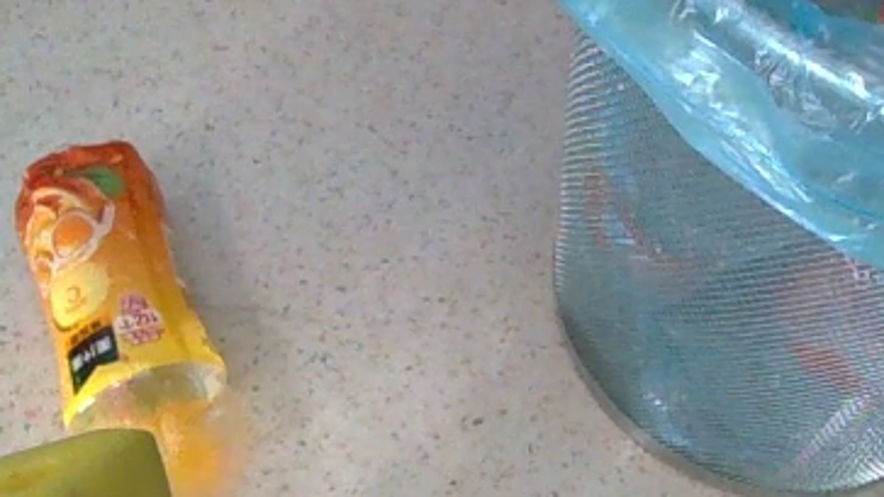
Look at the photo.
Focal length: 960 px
Would the orange bottle at (103, 274) appear on the left or right if this photo were shown mirrored?
right
Is the statement 'the orange bottle at (103, 274) is to the right of the gripper, as the camera sees it' false or true?
false
